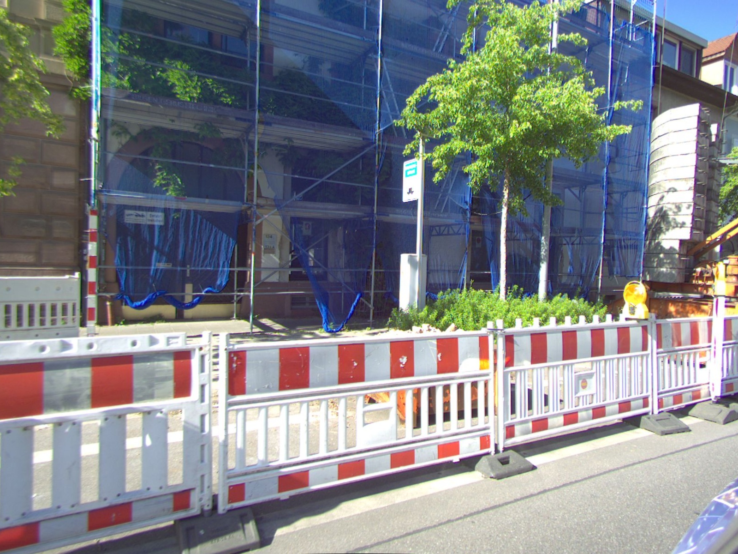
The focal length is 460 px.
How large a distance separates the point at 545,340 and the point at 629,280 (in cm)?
1107

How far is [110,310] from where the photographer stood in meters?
8.57

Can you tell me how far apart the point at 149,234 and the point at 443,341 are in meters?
5.45

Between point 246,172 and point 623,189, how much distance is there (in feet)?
36.6

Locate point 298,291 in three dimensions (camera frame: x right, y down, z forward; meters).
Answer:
(-1.65, 0.33, 10.62)

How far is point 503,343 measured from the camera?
7791mm

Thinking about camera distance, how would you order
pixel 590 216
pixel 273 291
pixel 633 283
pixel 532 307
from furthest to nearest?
pixel 633 283, pixel 590 216, pixel 273 291, pixel 532 307

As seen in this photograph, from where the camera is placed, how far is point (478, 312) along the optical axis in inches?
316

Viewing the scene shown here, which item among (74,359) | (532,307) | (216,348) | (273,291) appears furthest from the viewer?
(273,291)

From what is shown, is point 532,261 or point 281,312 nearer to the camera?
point 281,312

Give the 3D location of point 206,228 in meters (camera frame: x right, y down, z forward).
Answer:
(-2.87, -0.83, 8.02)

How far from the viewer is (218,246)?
8.09m

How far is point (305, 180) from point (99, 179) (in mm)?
3529

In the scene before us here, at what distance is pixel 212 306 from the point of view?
10001 millimetres

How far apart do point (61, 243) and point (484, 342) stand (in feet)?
25.5

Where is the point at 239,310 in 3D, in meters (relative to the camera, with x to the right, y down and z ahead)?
(-2.93, 0.73, 10.26)

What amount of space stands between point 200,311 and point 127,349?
3.02 meters

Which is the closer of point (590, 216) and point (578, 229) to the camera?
point (578, 229)

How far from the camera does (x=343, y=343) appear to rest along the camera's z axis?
807 cm

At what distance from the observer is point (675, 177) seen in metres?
10.8

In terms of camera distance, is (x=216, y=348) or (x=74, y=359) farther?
(x=216, y=348)

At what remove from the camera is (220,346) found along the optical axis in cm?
735

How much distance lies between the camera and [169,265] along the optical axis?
9476 mm
